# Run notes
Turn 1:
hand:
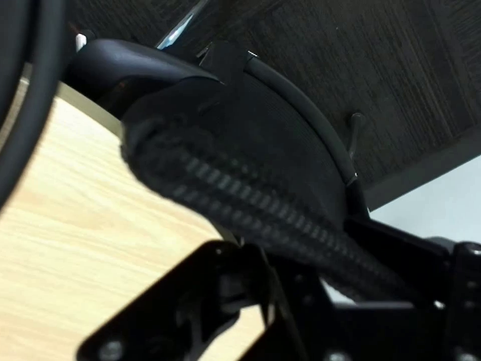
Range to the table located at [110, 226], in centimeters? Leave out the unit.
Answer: 35.0
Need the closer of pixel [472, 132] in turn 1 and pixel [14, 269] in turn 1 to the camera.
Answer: pixel [14, 269] in turn 1
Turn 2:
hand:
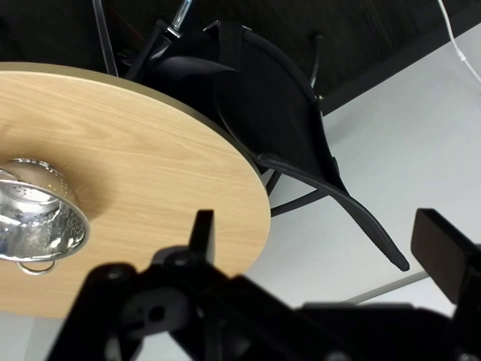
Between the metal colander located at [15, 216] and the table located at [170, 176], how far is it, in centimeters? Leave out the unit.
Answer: 29.0
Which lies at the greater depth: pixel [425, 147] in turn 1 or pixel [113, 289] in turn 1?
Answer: pixel [425, 147] in turn 1
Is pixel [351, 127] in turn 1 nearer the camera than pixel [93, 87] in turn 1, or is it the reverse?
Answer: pixel [93, 87] in turn 1
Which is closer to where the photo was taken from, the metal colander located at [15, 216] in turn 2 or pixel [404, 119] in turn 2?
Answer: metal colander located at [15, 216] in turn 2
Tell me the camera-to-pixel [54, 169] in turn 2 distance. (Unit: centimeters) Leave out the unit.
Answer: 69.7
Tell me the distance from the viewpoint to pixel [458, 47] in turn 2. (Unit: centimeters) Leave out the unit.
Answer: 131.2
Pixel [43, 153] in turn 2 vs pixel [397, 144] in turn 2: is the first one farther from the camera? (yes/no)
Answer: No
